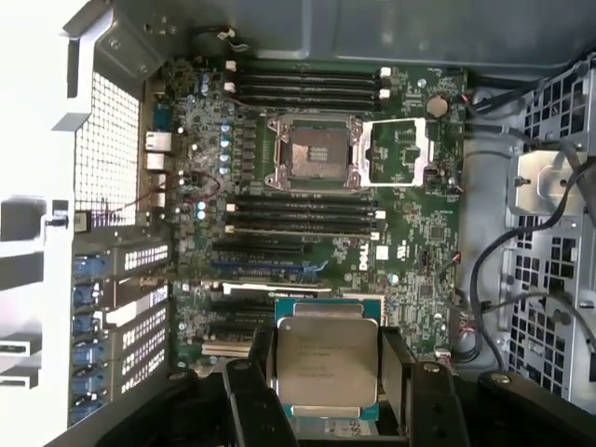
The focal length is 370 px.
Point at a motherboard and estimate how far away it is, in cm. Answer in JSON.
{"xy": [311, 190], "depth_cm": 36.6}
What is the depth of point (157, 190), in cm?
35.3
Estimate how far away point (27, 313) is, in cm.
39.2
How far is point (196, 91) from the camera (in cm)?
36.6
